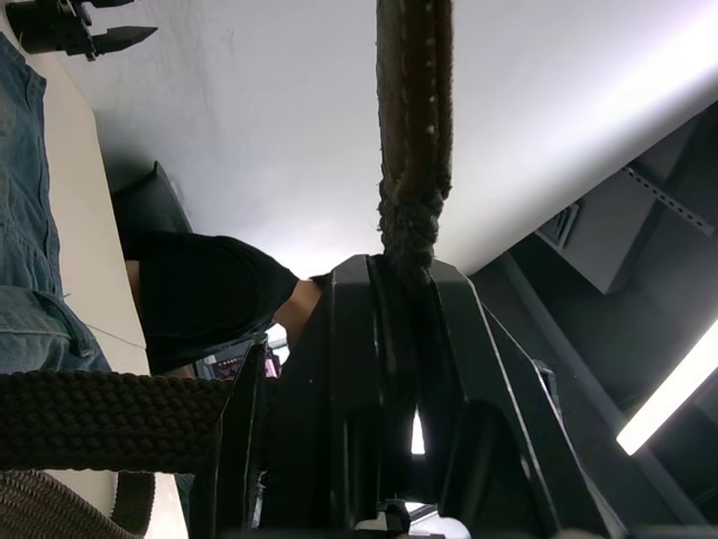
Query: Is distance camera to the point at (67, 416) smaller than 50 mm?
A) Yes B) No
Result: B)
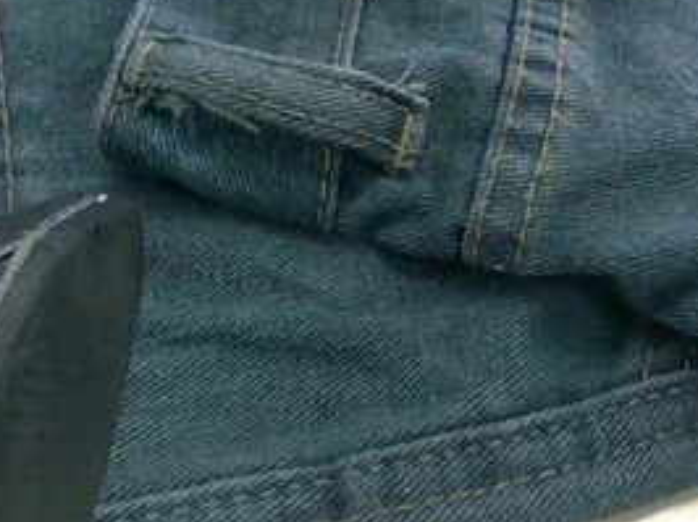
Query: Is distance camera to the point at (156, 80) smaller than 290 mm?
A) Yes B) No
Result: A)
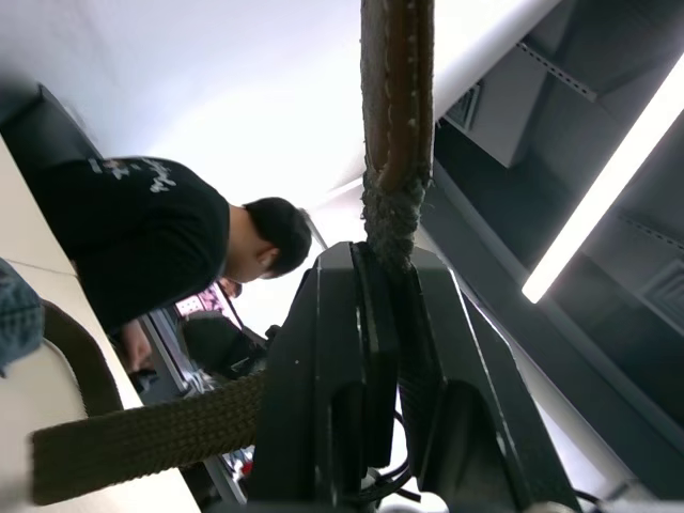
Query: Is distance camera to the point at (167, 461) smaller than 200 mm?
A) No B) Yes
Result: B)
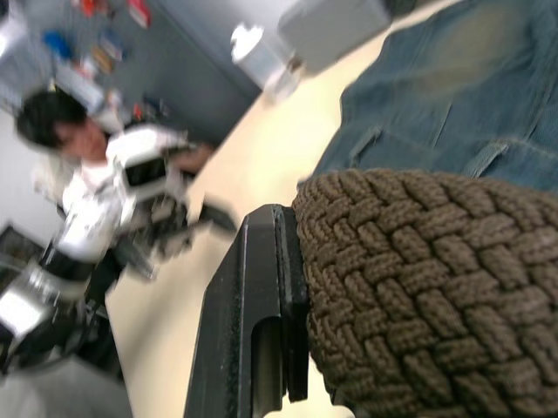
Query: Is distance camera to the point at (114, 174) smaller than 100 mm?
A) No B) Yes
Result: A)
